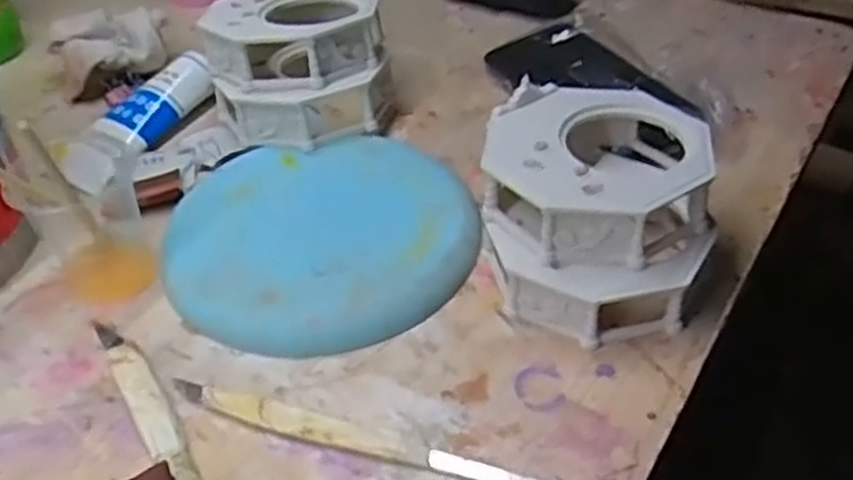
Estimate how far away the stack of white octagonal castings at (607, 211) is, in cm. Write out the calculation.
Opposite edges: (595, 88), (595, 348)
True size ≈ 13.9 cm
Size in the image = 348 - 88 = 260 px
Focal length ≈ 860 px
Distance from the camera = focal length * true size / size in the image = 860 * 13.9 / 260 = 46.0 cm
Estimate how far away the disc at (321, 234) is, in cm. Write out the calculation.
Opposite edges: (161, 264), (481, 230)
True size ≈ 18.7 cm
Size in the image = sqrt((481 - 161)^2 + (264 - 230)^2) = 322 px
Distance from the camera = focal length * true size / size in the image = 860 * 18.7 / 322 = 49.9 cm
